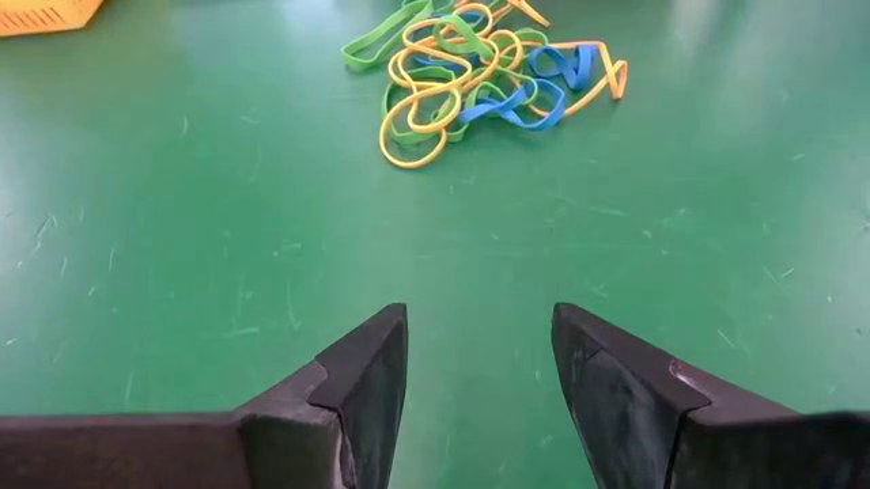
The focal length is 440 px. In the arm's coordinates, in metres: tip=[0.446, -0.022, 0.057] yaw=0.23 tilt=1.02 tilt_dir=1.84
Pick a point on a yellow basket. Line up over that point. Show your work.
Yellow basket: at (31, 22)
Where the gripper would land: (480, 404)
Gap right in the picture: about -0.315 m
Gap up in the picture: about 0.280 m
Picture right, in the arm's axes = (cos(yaw), sin(yaw)) = (cos(0.23), sin(0.23)) = (0.974, 0.228)
Picture up, in the arm's axes = (-sin(yaw), cos(yaw)) = (-0.228, 0.974)
Move = gap right * picture right + gap up * picture up = -0.315 * (0.974, 0.228) + 0.280 * (-0.228, 0.974) = (-0.371, 0.201) m
New position = tip + move = (0.446, -0.022) + (-0.371, 0.201) = (0.075, 0.179) m
Distance to move = sqrt((-0.371)^2 + 0.201^2) = 0.422 m
Lined up before moving (within 0.02 m)? 0.422 >= 0.02, so no
